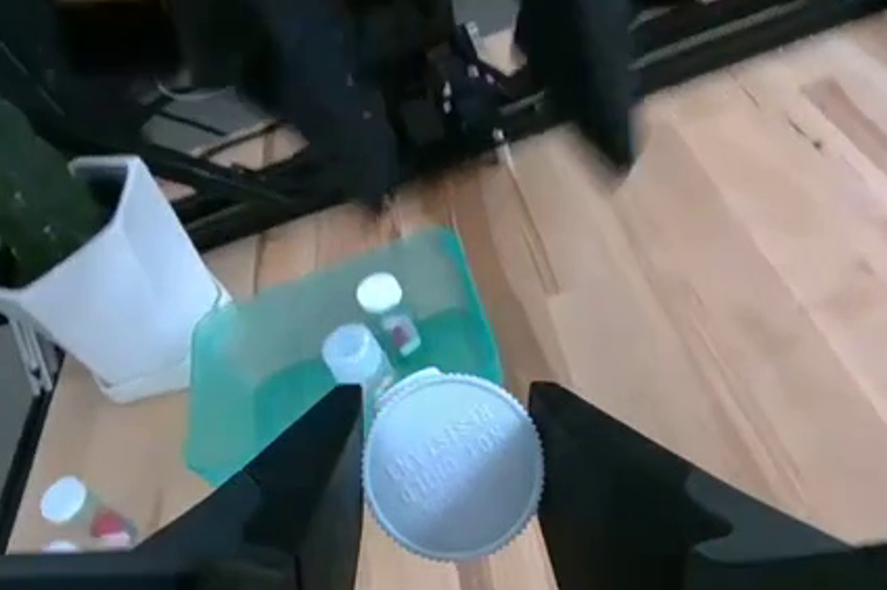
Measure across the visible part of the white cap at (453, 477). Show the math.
True size ≈ 2.6 cm
Edge pixels: (453, 375), (453, 561)
Apparent size = 561 - 375 = 186 px
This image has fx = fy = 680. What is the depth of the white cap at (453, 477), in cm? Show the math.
Depth = focal length · true size / apparent size = 680 · 2.6 / 186 = 9.5 cm
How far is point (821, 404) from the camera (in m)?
0.339
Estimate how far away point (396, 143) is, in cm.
57.0
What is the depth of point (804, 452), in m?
0.327
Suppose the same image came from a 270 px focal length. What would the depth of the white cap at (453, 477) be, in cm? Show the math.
Depth = focal length · true size / apparent size = 270 · 2.6 / 186 = 3.8 cm
